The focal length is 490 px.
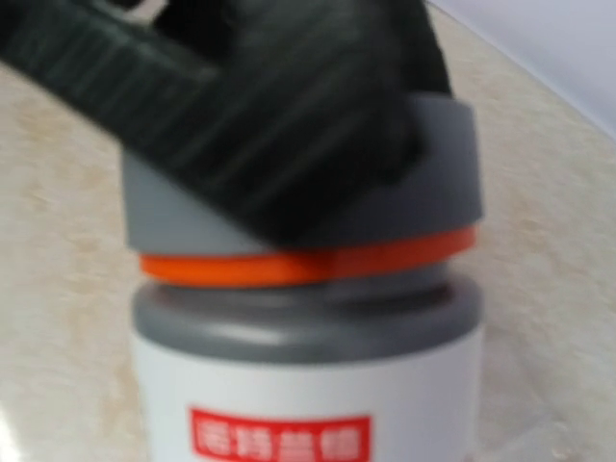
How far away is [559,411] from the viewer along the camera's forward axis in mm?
310

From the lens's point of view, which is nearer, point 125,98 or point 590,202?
point 125,98

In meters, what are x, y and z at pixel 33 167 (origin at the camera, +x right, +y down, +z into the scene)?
(-0.237, -0.056, 0.396)

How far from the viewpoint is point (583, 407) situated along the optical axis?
0.31 metres

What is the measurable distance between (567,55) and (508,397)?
0.47 m

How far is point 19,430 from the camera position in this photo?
26.5cm

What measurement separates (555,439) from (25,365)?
0.36 meters

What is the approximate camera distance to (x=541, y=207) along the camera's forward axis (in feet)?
1.43

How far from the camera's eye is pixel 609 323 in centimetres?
36.1

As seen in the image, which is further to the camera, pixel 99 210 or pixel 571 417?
pixel 99 210

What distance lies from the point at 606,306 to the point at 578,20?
1.241 feet

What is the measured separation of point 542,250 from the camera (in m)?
0.40

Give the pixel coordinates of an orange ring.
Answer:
[308,265]

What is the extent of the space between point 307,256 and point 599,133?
61.0 cm

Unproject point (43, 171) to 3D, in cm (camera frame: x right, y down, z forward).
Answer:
(-22.5, -5.2, 39.5)

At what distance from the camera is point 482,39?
0.63 metres

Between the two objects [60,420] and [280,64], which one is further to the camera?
[60,420]

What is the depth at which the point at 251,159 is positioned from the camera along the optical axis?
0.119ft
